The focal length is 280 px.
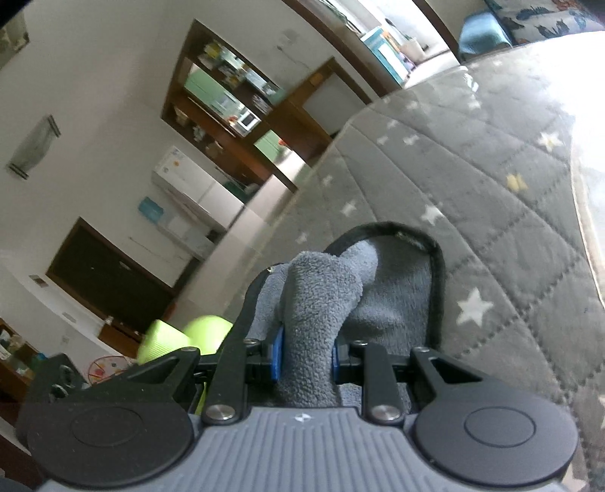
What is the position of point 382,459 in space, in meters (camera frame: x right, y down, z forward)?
(0.015, 0.037, 0.042)

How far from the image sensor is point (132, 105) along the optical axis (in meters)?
2.924

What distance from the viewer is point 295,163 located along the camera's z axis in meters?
3.278

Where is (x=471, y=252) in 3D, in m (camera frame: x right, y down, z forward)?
(0.106, -0.007, 0.156)

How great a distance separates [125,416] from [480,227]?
0.664ft

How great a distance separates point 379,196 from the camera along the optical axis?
0.276 m

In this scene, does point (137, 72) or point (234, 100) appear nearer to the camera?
point (137, 72)

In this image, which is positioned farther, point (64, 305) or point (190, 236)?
point (190, 236)

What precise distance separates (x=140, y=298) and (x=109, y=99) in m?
2.681

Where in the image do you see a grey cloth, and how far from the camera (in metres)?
[321, 295], 0.118 metres

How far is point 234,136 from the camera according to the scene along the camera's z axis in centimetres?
341.1

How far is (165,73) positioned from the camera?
2.474 m

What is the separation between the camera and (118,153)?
2995 millimetres

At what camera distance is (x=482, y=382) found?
0.201 ft

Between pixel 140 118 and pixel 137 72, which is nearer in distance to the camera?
pixel 137 72

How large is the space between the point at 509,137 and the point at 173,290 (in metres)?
4.022

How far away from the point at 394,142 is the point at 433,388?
336 mm

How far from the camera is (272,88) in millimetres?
2244
